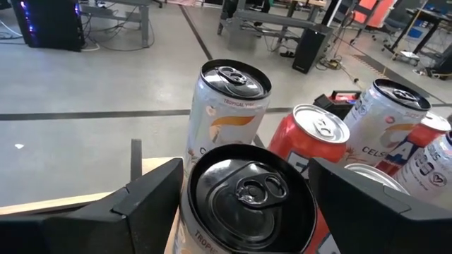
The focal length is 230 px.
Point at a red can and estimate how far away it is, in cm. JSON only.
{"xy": [311, 135], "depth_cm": 19.4}
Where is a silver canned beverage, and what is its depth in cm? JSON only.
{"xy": [391, 108], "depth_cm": 20.8}
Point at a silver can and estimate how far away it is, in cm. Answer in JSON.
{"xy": [424, 176], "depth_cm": 17.9}
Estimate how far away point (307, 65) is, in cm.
328.3
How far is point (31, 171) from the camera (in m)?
1.275
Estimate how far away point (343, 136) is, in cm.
20.4
